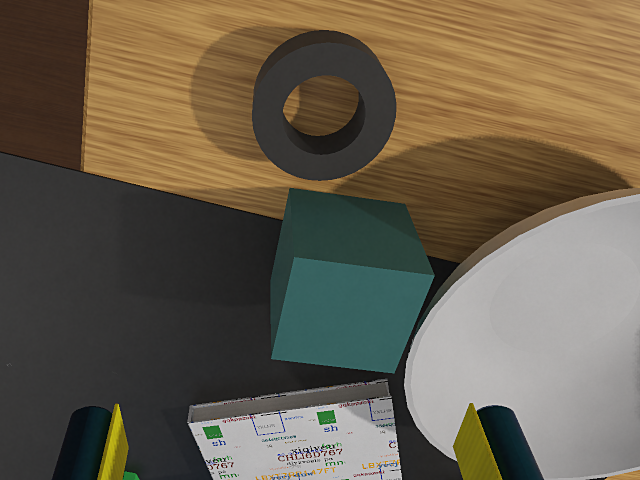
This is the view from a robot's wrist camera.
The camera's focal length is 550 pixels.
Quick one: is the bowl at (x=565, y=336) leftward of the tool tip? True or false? False.
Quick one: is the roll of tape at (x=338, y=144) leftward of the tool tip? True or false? False.
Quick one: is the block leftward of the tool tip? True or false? False.
